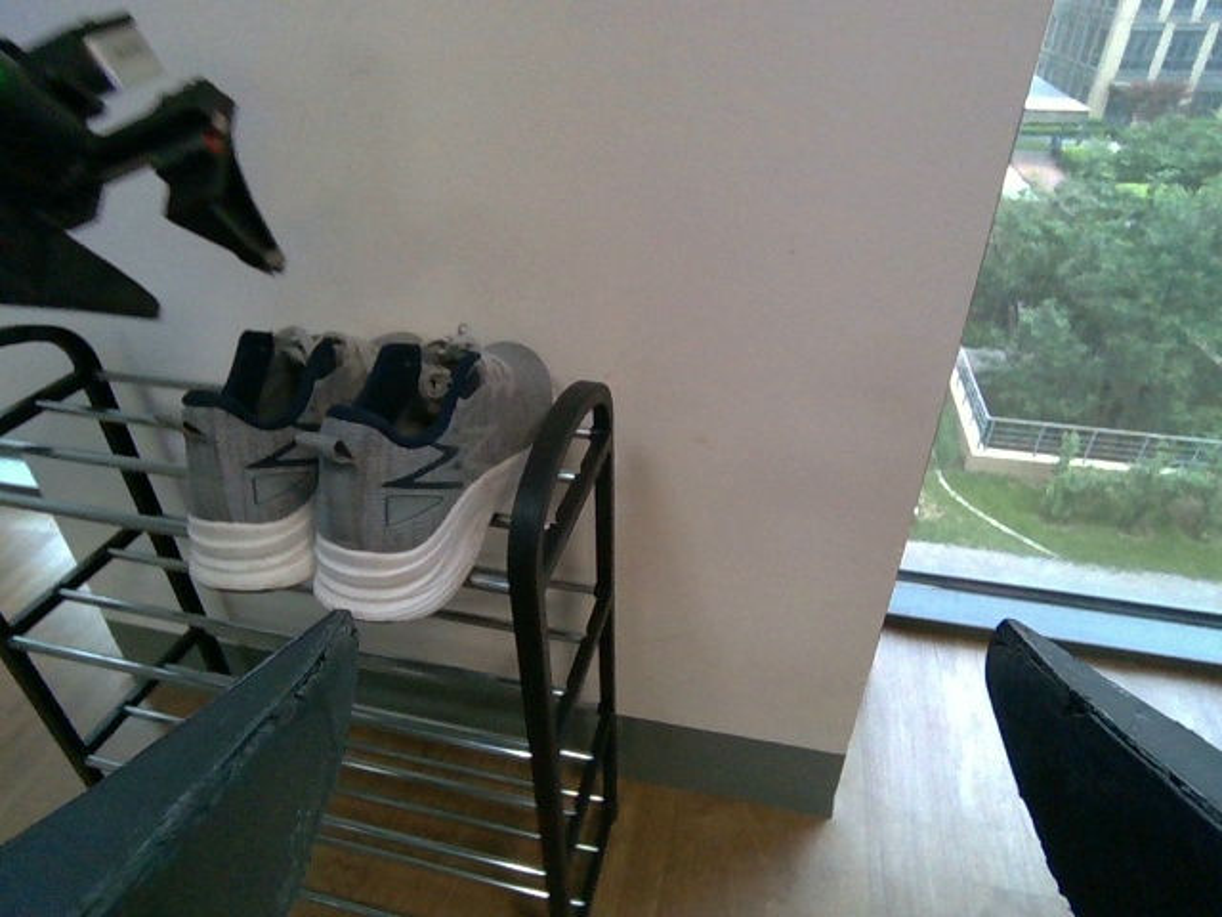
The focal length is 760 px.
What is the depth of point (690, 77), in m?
0.451
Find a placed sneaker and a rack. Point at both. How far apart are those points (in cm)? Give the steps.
Placed sneaker: at (252, 482), depth ≈ 42.7 cm
Rack: at (472, 801), depth ≈ 88.5 cm
Gap across the image ≈ 38.4 cm
Depth gap = 88.5 - 42.7 = 45.8 cm
Distance = √(gap across the image² + depth gap²) = √(38.4² + 45.8²) = 59.8 cm
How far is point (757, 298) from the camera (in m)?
0.516
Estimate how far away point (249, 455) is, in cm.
42.4
